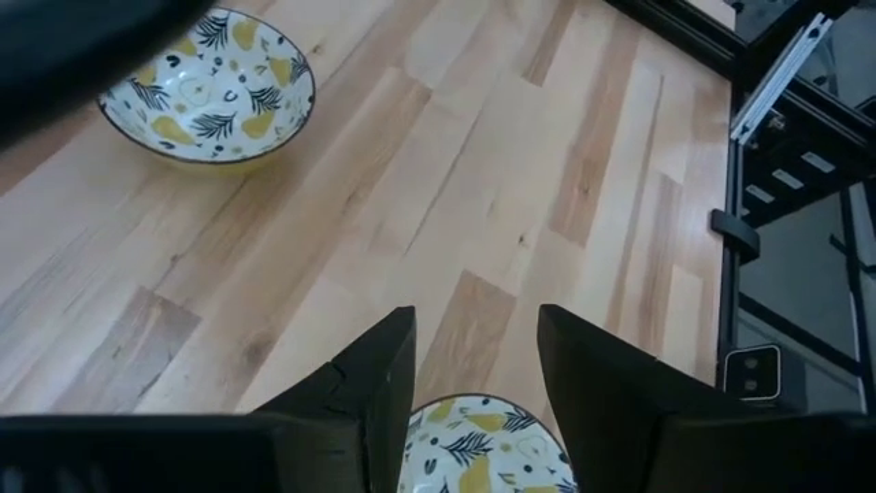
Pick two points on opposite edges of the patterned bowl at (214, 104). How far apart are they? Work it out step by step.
Actual span ~ 11.2 cm
Edges: (154, 151), (293, 44)
Apparent span = sqrt((293 - 154)**2 + (151 - 44)**2) = 175 px
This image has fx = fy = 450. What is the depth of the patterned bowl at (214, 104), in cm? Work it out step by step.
Distance from the camera = focal length * actual span / apparent span = 450 * 11.2 / 175 = 28.8 cm
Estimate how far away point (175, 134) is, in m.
0.287
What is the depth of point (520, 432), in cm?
24.5
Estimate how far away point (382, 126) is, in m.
0.362
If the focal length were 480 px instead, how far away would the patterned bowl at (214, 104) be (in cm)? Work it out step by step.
Distance from the camera = focal length * actual span / apparent span = 480 * 11.2 / 175 = 30.7 cm
